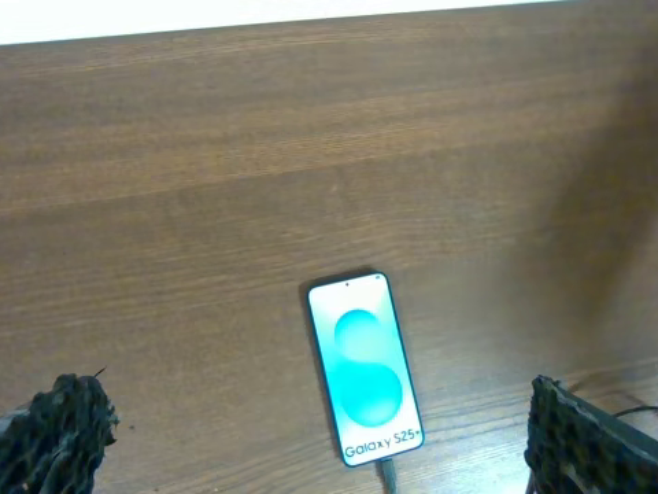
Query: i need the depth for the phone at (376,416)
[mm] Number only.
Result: 385
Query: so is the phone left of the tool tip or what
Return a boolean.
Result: False
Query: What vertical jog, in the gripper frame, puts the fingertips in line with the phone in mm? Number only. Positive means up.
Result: -228
